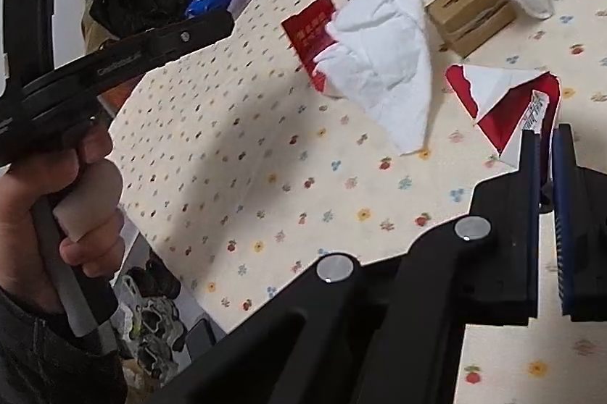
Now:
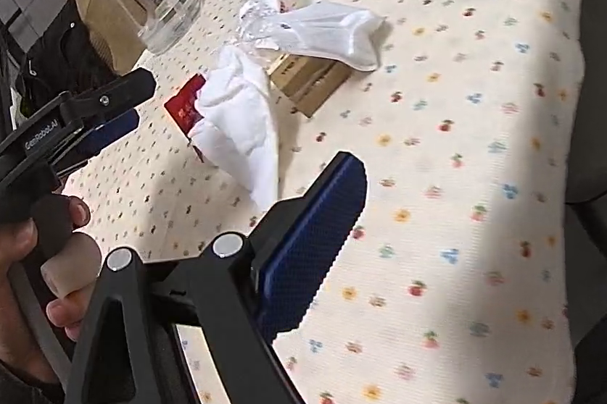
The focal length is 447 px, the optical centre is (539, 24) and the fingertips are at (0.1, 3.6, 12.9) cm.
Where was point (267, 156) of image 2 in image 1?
[415, 93]
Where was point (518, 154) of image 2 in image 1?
out of view
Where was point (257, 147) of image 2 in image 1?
[403, 82]
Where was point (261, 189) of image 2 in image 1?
[403, 128]
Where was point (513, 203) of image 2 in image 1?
out of view
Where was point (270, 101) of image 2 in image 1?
[425, 34]
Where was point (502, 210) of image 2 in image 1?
out of view
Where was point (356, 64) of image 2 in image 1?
[531, 8]
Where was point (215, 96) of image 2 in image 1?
[356, 21]
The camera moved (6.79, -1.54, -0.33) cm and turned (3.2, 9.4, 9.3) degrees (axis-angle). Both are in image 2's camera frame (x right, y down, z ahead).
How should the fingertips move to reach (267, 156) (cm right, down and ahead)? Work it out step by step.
In image 1: (415, 93)
Lens distortion: too large to triangulate
Depth ~ 22.9 cm
Right of the camera ~ -16.8 cm
Down from the camera ~ 8.1 cm
From the fingertips = (right, down, depth) - fingertips = (-16.8, 8.1, 22.9) - (0.1, 3.6, 12.9) = (-16.9, 4.5, 10.0) cm
Would the fingertips close on that exact spot? no
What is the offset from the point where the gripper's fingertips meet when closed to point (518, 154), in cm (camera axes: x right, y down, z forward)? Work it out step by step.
In image 1: out of view, so can't triangulate
Depth ~ 20.8 cm
Right of the camera ~ -1.0 cm
Down from the camera ~ 6.2 cm
From the fingertips = (right, down, depth) - fingertips = (-1.0, 6.2, 20.8) - (0.1, 3.6, 12.9) = (-1.1, 2.6, 7.9) cm
Would the fingertips close on that exact spot? no
